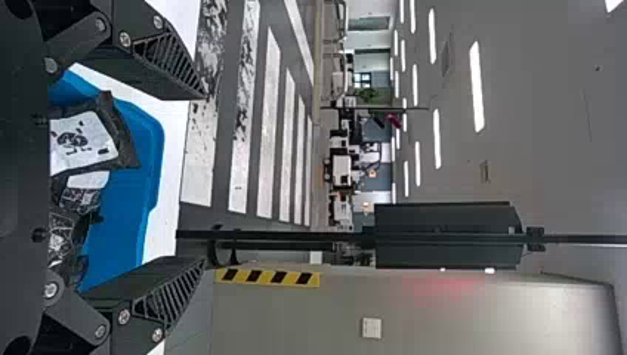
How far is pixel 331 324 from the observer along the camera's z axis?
223.1 cm

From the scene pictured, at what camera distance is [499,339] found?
6.805ft

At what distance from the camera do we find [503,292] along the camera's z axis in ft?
6.988

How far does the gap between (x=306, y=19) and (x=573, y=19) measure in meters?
4.792

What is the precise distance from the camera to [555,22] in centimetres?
269.6

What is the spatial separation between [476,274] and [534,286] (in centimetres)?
36.8

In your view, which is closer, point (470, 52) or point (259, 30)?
point (259, 30)

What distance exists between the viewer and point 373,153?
10.025 metres

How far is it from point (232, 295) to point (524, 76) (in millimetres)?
3424

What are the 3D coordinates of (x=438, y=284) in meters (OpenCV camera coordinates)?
(0.824, 0.748, 2.197)

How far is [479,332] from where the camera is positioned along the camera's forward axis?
6.881 ft

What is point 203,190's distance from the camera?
2243 millimetres

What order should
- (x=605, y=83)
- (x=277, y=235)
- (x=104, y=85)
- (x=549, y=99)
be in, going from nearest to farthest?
(x=104, y=85)
(x=277, y=235)
(x=605, y=83)
(x=549, y=99)

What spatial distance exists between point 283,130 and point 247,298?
104.18 inches

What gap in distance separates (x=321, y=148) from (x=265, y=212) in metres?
4.447

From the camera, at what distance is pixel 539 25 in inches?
115.94

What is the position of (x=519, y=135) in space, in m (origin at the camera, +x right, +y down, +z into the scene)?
(2.092, -0.423, 3.315)

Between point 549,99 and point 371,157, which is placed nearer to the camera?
point 549,99

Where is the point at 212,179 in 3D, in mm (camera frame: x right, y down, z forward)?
(-788, 27, 2378)

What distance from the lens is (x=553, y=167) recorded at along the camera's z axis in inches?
106.27

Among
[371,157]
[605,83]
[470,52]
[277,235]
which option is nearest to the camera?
[277,235]

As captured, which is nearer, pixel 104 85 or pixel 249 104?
pixel 104 85

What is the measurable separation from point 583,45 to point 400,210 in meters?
2.024
